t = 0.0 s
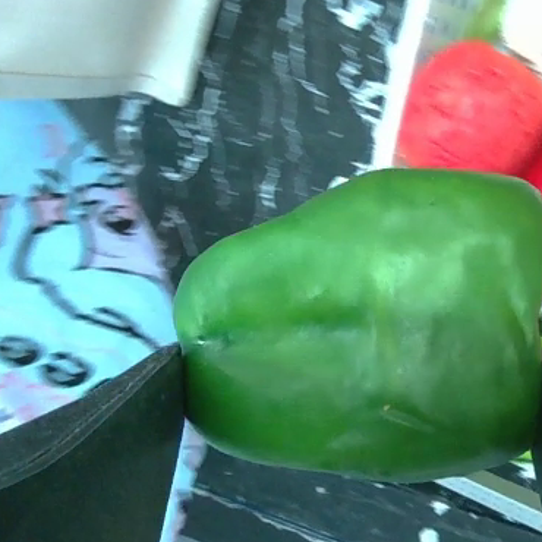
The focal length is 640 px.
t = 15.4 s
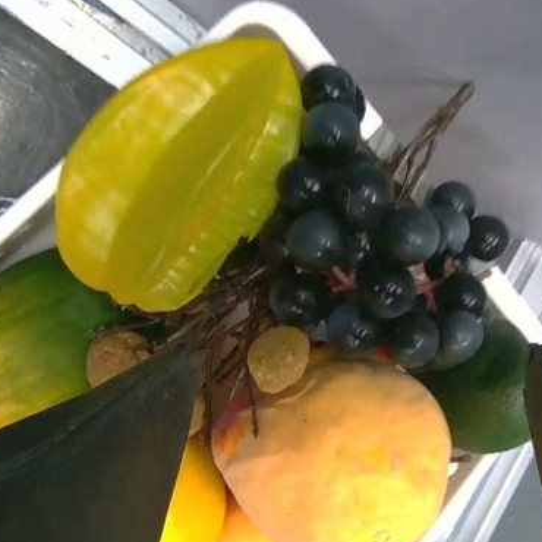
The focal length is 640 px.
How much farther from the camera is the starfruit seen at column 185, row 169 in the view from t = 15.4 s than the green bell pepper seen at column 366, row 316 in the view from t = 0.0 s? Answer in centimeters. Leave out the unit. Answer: 6.6
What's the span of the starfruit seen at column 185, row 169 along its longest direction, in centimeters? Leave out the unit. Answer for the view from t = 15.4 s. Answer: 9.7
